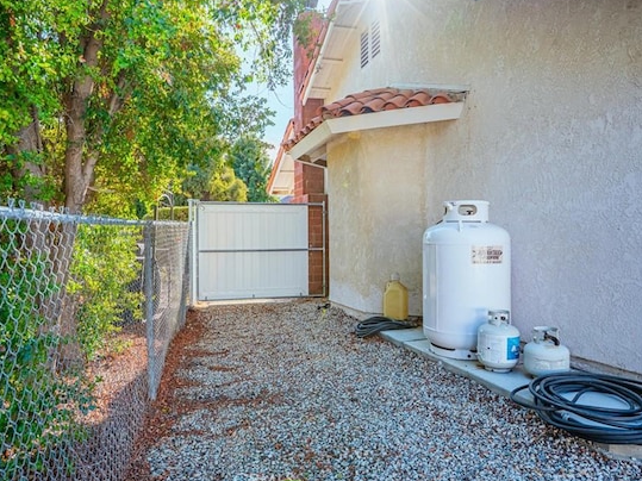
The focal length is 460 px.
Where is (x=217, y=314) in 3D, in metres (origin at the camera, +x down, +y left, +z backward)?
(1.35, 1.88, -8.49)

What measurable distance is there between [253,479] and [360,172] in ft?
16.6

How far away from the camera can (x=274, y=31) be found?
558cm

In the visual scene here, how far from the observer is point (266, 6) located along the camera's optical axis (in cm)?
493

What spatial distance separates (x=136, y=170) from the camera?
17.4 feet

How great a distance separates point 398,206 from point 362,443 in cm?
420

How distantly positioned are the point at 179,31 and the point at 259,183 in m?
23.9

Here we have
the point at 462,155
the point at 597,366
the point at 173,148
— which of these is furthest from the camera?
the point at 462,155

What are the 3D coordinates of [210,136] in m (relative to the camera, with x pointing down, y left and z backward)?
(-1.20, 1.27, -5.34)

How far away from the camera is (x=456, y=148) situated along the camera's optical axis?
611cm

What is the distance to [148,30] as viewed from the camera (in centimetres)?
338

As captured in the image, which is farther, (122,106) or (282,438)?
(122,106)

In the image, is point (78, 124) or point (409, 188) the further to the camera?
point (409, 188)

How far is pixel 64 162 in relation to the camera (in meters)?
4.50

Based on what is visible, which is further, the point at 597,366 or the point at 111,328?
the point at 111,328

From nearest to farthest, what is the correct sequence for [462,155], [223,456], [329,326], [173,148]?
[223,456]
[173,148]
[462,155]
[329,326]

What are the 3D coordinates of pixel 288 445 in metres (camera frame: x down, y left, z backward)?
(1.47, 0.23, -3.33)

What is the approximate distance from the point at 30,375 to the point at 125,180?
3191mm

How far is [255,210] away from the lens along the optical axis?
1011cm

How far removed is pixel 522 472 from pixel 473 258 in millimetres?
2158

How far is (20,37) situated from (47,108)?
489mm

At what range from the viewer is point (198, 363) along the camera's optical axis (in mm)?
5456

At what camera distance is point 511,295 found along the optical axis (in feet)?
17.0
